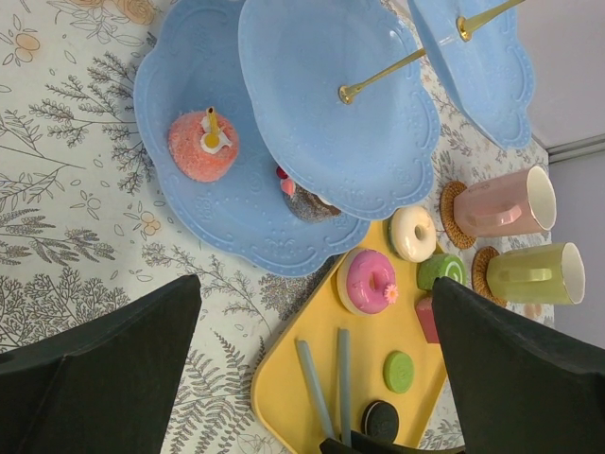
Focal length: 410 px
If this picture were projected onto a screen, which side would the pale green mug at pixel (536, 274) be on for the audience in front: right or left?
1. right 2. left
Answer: 1. right
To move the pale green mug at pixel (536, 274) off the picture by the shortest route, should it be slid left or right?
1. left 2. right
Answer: 2. right
